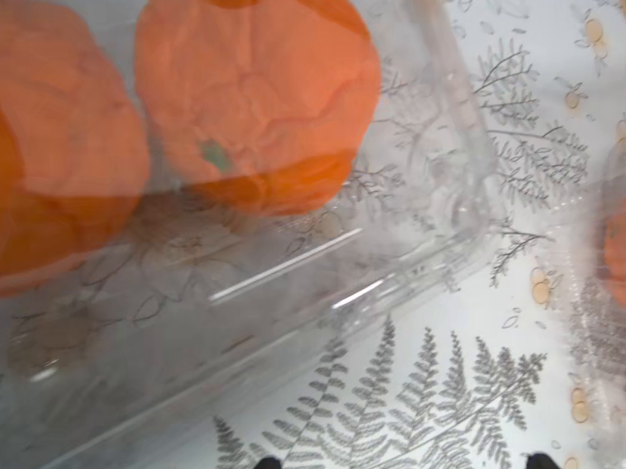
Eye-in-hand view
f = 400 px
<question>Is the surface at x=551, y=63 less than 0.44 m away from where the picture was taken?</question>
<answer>yes</answer>
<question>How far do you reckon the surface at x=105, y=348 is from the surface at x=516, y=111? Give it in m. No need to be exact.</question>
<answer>0.18</answer>
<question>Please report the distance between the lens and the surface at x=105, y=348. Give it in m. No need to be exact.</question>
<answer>0.14</answer>
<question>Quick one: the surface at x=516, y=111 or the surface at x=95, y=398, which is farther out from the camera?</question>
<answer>surface at x=516, y=111</answer>
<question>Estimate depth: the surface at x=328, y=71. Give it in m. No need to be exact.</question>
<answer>0.10</answer>
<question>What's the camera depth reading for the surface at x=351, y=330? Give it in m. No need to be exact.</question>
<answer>0.15</answer>
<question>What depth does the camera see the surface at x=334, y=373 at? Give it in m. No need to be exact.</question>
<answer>0.15</answer>
